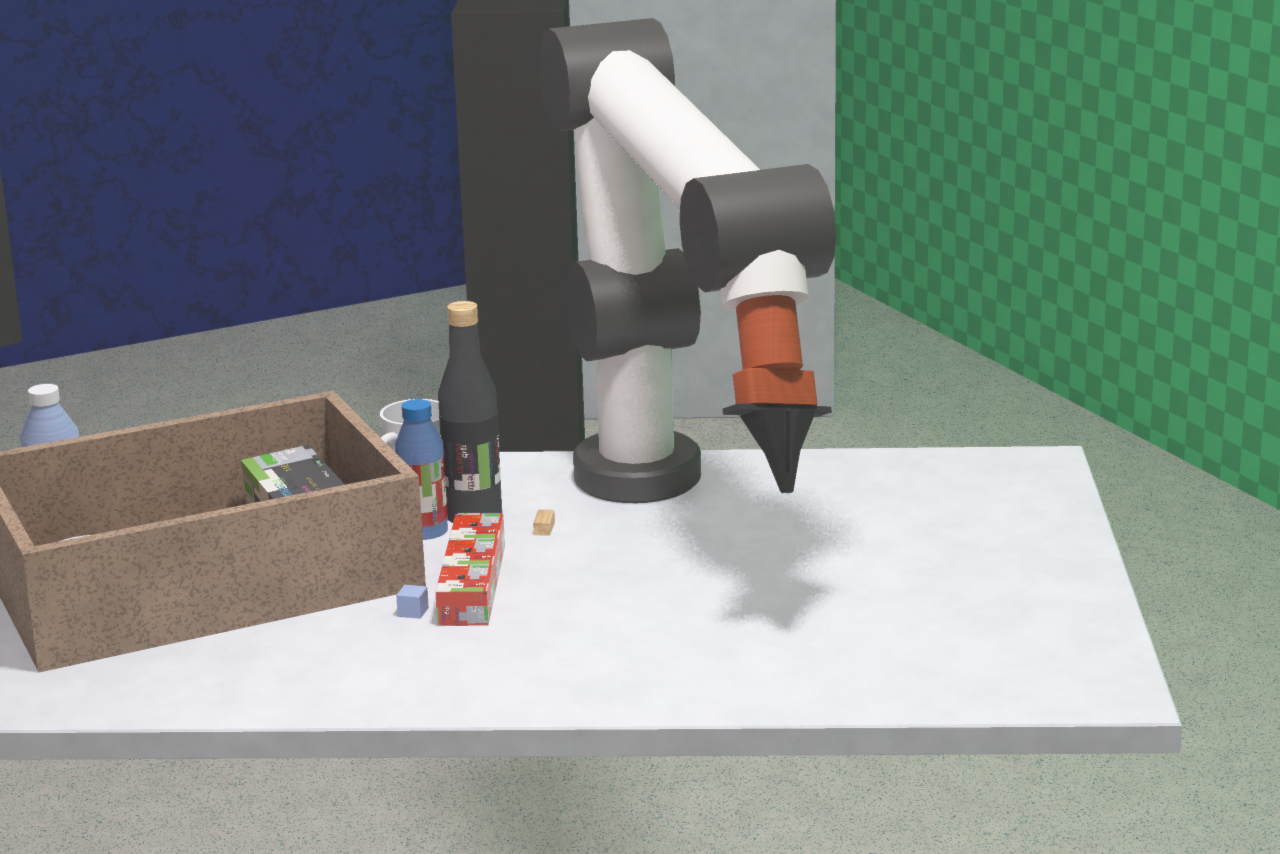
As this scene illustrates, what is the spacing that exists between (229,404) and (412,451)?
123.03 inches

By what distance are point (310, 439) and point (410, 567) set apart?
0.253m

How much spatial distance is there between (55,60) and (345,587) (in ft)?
11.647

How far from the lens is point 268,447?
2520 mm

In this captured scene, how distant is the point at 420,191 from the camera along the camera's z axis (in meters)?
6.095

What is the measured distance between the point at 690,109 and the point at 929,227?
3475 mm

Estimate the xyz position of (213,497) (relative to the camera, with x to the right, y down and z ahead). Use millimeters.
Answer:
(-444, 73, 2512)

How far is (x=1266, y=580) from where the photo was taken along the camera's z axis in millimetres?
4502

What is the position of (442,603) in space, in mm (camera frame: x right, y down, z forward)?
(-187, 167, 2282)

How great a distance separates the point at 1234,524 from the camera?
4738mm

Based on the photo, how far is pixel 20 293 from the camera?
5.709 meters

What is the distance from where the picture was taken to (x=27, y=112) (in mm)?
5576

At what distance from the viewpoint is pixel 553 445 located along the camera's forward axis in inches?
151.19

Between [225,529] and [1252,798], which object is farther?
[1252,798]

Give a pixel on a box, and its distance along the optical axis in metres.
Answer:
(470, 570), 2.317 metres

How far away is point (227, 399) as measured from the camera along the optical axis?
18.089 feet

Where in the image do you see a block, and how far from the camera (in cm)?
[412,601], 230.2 cm

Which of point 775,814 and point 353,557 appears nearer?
point 353,557

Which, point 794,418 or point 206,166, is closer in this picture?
point 794,418
